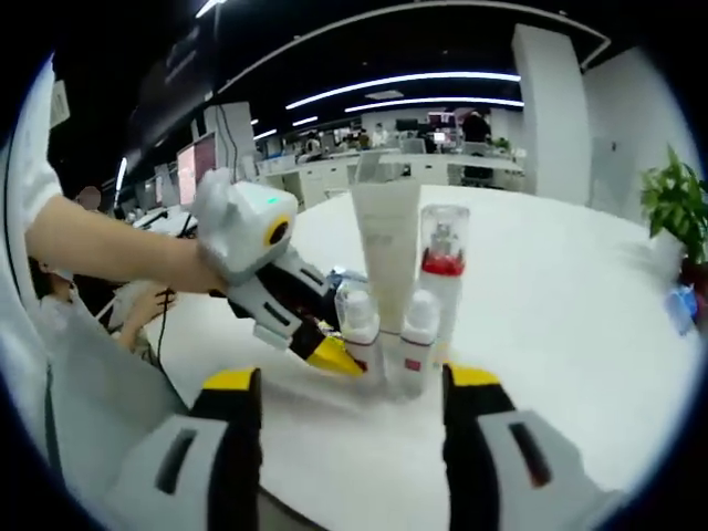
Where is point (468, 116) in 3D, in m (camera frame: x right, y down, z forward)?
(2.014, -2.554, 3.031)

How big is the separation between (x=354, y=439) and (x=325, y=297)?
0.140m

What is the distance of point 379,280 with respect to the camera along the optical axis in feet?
0.720

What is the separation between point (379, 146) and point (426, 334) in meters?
5.306

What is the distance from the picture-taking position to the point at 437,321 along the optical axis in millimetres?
165

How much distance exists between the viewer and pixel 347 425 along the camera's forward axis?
0.598 feet

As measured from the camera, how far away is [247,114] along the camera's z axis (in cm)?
394.9

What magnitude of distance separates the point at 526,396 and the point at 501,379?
0.037 meters

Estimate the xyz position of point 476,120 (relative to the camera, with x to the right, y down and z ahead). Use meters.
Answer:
(2.129, -2.476, 2.979)

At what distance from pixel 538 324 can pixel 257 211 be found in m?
0.354

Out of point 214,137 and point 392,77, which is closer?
point 214,137

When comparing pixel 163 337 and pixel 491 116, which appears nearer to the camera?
pixel 163 337

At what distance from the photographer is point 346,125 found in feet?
16.621

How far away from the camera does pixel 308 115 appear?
4.836 m

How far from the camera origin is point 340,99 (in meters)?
4.589

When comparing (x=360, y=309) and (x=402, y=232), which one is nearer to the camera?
(x=360, y=309)

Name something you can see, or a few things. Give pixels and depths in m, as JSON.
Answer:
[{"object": "tall bottle", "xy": [444, 261], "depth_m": 0.175}, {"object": "small bottle", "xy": [357, 326], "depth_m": 0.166}, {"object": "tube", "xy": [387, 237], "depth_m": 0.195}]

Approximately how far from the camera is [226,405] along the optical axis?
66 mm
